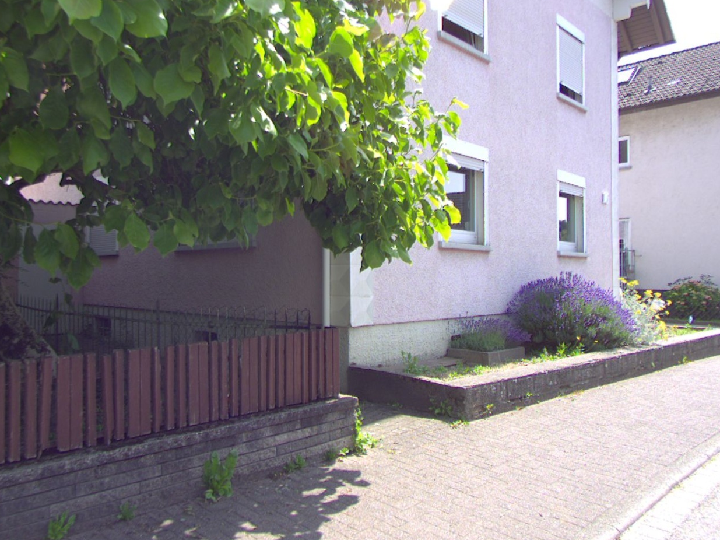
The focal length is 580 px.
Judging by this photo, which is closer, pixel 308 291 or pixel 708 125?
pixel 308 291

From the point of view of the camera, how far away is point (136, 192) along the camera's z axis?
3260 millimetres

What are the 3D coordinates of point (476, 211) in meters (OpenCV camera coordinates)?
(1.64, -0.82, 8.71)

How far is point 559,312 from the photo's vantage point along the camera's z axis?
27.6 ft

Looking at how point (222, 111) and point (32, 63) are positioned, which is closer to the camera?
point (32, 63)

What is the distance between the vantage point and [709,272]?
64.7ft

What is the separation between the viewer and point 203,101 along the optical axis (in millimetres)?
2590

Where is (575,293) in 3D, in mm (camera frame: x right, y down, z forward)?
(2941, 310, 8599)

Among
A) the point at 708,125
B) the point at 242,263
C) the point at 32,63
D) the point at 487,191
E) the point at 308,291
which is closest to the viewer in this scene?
the point at 32,63

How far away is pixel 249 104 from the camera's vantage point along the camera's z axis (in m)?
2.83

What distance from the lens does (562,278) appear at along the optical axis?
1057 cm

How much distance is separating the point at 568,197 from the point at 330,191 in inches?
287

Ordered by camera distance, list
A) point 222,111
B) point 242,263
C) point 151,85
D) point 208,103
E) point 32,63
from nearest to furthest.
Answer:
point 32,63, point 151,85, point 222,111, point 208,103, point 242,263

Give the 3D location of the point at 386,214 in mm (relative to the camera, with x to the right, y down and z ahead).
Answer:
(173, -379, 4153)

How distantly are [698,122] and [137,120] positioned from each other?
21099 mm

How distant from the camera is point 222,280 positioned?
778 centimetres

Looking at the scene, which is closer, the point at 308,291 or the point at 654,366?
the point at 308,291

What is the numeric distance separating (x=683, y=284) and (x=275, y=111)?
17318 mm

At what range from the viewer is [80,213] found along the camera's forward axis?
11.4ft

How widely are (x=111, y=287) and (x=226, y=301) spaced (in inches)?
135

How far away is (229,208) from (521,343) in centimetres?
578

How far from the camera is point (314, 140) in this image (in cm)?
342

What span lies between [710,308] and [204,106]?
1790 cm
